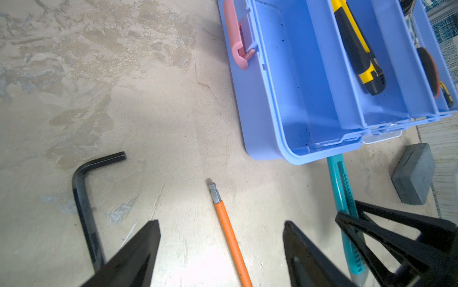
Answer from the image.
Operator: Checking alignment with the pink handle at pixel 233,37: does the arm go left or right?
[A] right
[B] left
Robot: A
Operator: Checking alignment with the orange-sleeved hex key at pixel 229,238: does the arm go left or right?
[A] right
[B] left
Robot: A
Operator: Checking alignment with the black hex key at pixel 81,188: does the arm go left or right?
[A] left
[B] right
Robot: A
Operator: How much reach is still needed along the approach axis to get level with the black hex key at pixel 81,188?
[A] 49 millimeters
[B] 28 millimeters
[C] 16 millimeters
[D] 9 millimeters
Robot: A
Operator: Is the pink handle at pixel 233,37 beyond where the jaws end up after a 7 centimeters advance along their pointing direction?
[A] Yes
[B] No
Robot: A
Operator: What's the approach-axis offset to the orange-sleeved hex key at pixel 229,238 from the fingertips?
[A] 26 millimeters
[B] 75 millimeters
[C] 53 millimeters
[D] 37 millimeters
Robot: C
